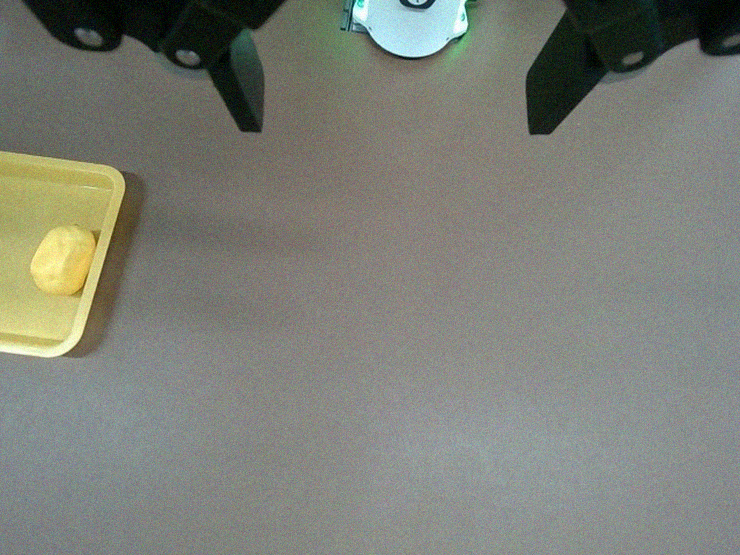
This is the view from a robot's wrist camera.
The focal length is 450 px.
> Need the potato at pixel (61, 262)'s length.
8.8 centimeters.
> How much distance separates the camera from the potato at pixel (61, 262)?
54.1 centimeters.
